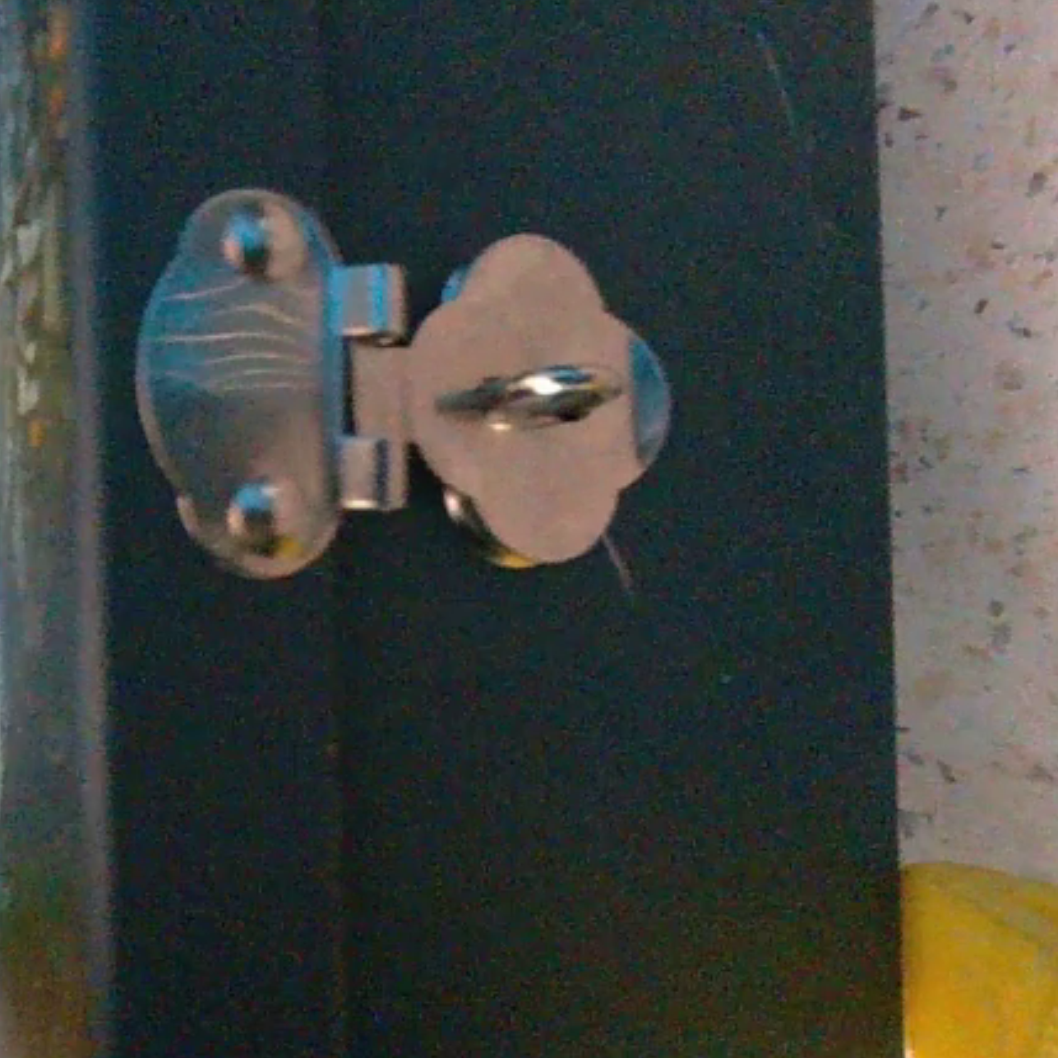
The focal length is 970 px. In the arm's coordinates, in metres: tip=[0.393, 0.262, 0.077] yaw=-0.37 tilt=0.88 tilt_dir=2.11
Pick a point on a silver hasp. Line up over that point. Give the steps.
Silver hasp: at (247, 410)
Going straight down, the gripper lands at: (400, 916)
Offset right in the image ≈ 0.017 m (measured in the arm's xy plane; from this camera angle, the point appears left of the landing spot)
Offset up in the image ≈ 0.043 m
Image right, in the arm's axes = (cos(yaw), sin(yaw)) = (cos(-0.37), sin(-0.37)) = (0.932, -0.362)
Image up, in the arm's axes = (-sin(yaw), cos(yaw)) = (0.362, 0.932)
Move = offset right × image right + offset up × image up = 0.017 × (0.932, -0.362) + 0.043 × (0.362, 0.932) = (0.031, 0.034) m
Goal = tip + move = (0.393, 0.262) + (0.031, 0.034) = (0.424, 0.296) m
Distance to move = √(0.031² + 0.034²) = 0.046 m
Lined up to begin with (within 0.02 m)? 0.046 ≥ 0.02, so no
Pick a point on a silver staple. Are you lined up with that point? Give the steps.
Silver staple: at (531, 400)
Going straight down, the gripper lands at: (400, 916)
Offset right in the image ≈ 0.026 m
Offset up in the image ≈ 0.044 m
Image right, in the arm's axes = (cos(yaw), sin(yaw)) = (cos(-0.37), sin(-0.37)) = (0.932, -0.362)
Image up, in the arm's axes = (-sin(yaw), cos(yaw)) = (0.362, 0.932)
Move = offset right × image right + offset up × image up = 0.026 × (0.932, -0.362) + 0.044 × (0.362, 0.932) = (0.040, 0.032) m
Goal = tip + move = (0.393, 0.262) + (0.040, 0.032) = (0.433, 0.294) m
Distance to move = √(0.040² + 0.032²) = 0.051 m
Lined up (within 0.02 m)? 0.051 ≥ 0.02, so no
